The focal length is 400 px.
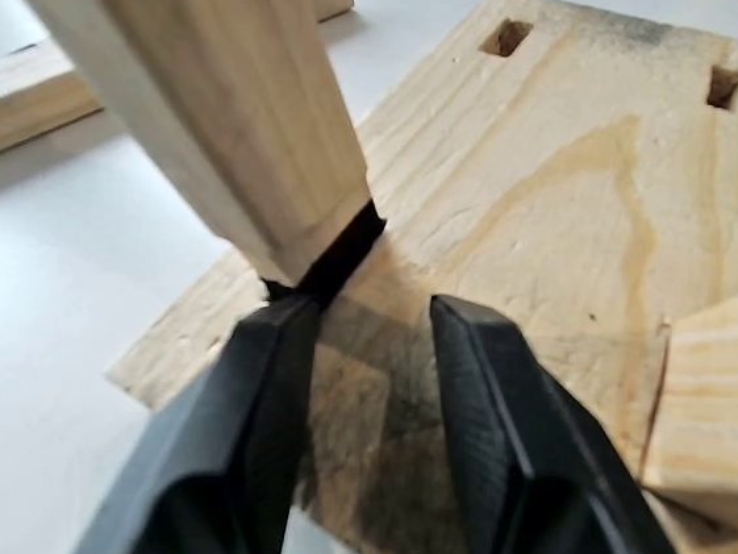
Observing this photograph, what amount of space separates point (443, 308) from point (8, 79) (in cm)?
22.0

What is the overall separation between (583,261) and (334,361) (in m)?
0.072

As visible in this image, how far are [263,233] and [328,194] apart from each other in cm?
2.0

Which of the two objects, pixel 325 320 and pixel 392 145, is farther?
pixel 392 145

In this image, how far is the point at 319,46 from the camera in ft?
0.255

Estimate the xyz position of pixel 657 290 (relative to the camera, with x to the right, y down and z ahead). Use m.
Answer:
(0.074, 0.003, 0.104)

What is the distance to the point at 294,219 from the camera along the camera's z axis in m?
0.088

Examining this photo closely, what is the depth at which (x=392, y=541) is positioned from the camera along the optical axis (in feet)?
0.250

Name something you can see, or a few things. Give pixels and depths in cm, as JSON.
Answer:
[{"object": "seat board", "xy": [566, 195], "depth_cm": 12.2}]

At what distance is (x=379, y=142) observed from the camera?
143mm

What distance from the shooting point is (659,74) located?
15.6 centimetres

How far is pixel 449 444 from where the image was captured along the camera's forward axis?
0.079 m

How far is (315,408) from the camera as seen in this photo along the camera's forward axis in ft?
0.305

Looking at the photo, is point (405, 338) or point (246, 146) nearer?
point (246, 146)

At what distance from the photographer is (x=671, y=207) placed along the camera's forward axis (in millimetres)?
120

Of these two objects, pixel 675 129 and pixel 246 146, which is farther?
pixel 675 129

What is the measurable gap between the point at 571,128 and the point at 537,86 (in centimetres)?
2.5

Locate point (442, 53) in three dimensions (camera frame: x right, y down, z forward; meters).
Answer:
(0.030, -0.092, 0.170)
